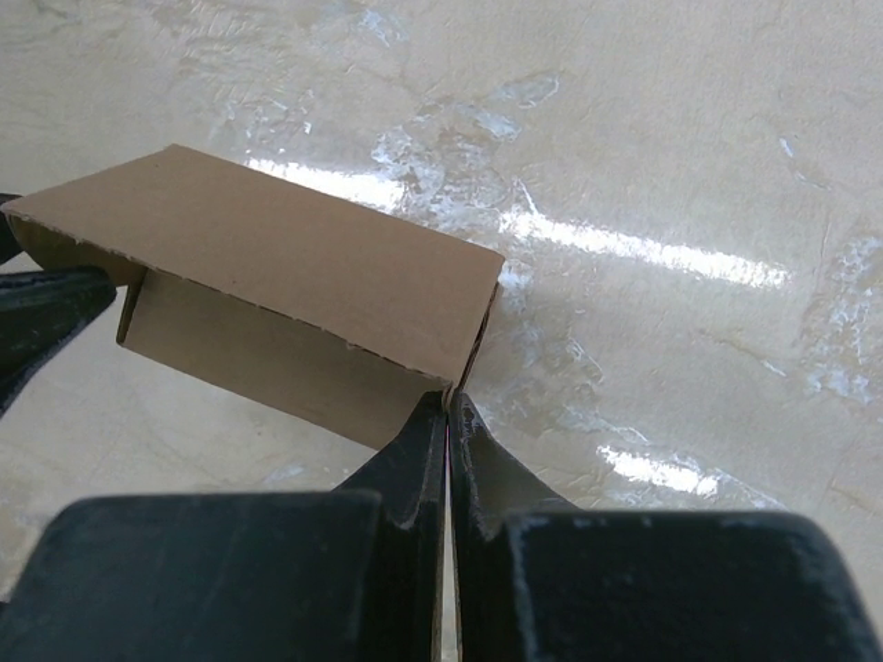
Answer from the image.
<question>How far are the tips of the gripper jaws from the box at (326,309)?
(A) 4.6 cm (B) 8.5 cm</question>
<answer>(A)</answer>
